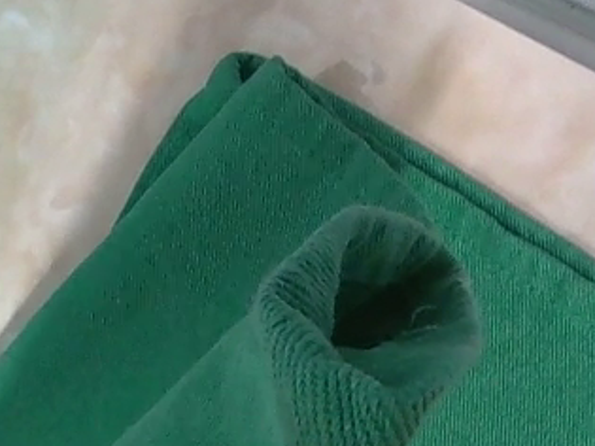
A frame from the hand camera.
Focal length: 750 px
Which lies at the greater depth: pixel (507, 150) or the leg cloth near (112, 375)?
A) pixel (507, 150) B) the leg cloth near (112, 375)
B)
